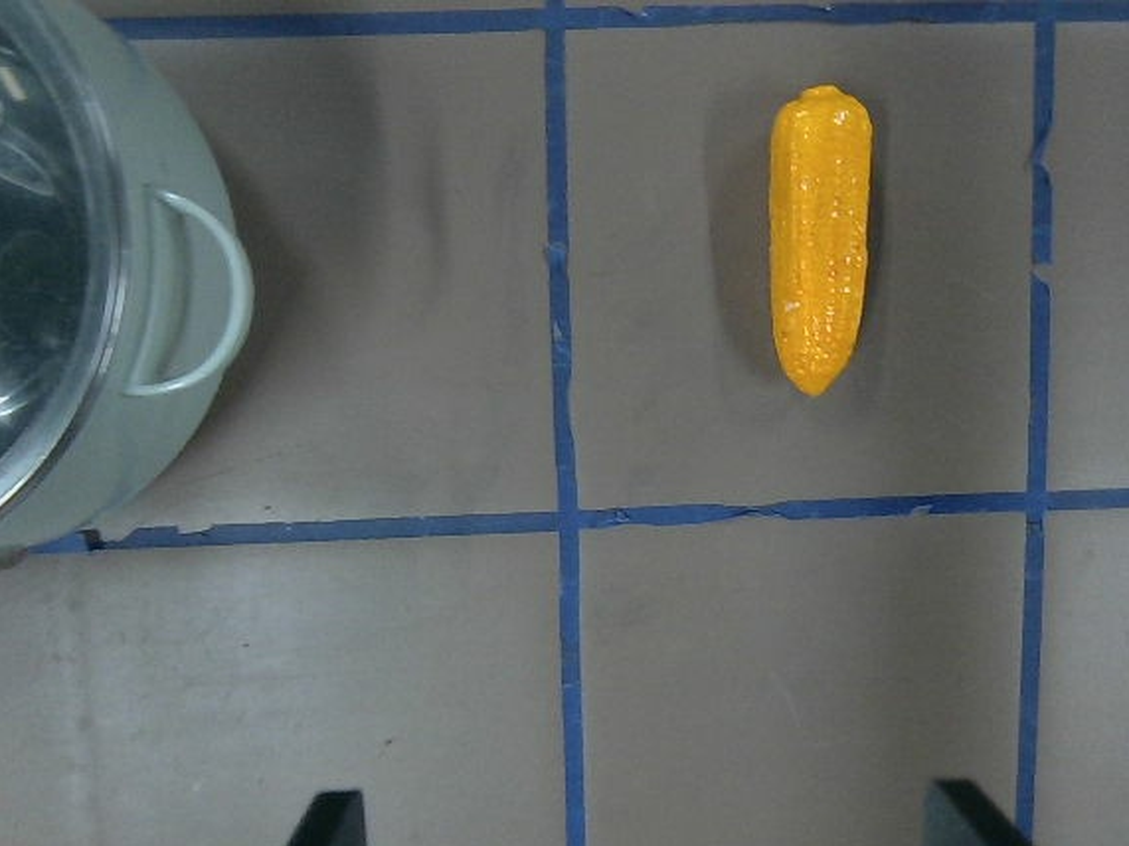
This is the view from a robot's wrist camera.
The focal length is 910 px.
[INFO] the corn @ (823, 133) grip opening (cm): 4.1
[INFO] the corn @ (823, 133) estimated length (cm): 13.7
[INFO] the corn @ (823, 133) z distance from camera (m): 0.399
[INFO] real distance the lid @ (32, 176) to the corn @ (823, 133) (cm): 34.1
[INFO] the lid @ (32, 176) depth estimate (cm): 38.8
